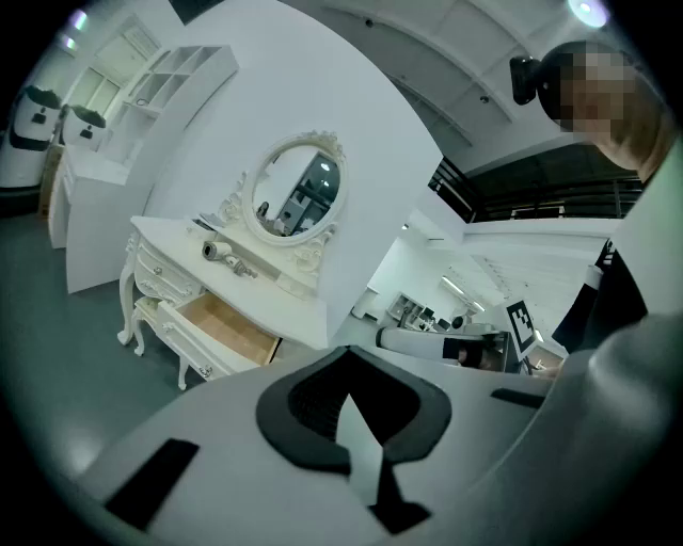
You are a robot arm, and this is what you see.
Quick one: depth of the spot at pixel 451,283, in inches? 167.1 inches
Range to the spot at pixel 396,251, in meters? 3.804 meters
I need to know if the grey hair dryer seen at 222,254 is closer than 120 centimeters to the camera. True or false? true
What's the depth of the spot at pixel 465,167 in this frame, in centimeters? 331.7 centimeters
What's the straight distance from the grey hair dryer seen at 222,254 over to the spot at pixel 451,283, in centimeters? 523.8 centimeters
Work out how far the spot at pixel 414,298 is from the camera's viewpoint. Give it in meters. 4.007 meters
